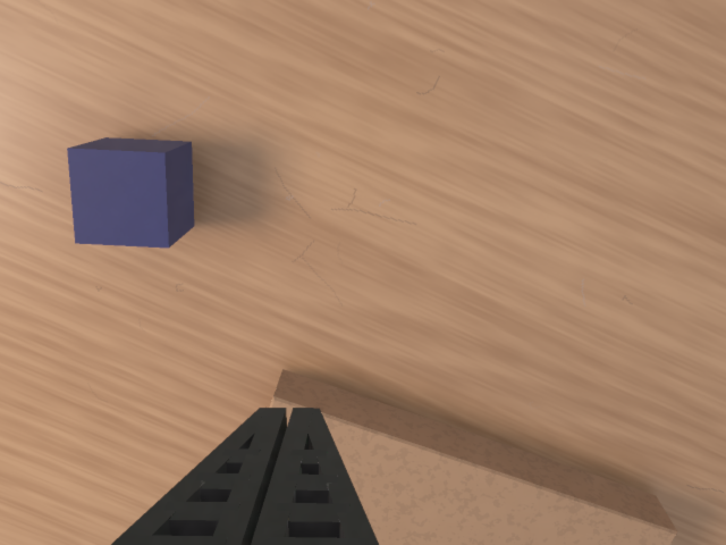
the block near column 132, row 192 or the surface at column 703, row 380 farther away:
The surface at column 703, row 380
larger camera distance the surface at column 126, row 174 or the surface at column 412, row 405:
The surface at column 412, row 405
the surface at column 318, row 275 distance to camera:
24.6 centimetres
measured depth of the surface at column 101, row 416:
26.6 centimetres
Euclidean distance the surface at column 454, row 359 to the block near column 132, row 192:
12.5 centimetres
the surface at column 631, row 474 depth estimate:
26.5 centimetres
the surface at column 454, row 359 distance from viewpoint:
25.3 centimetres
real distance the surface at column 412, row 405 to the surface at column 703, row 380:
10.6 centimetres
